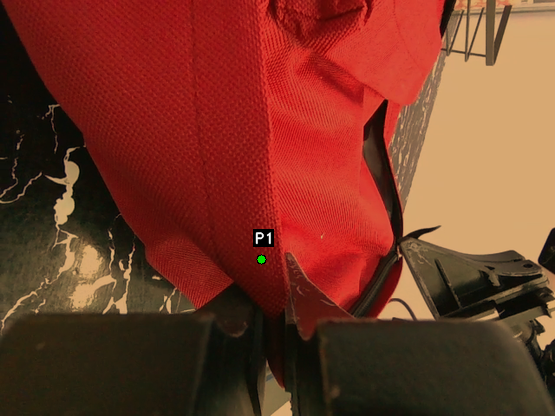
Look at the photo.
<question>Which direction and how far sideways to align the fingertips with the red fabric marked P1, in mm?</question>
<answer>left 3 millimetres</answer>
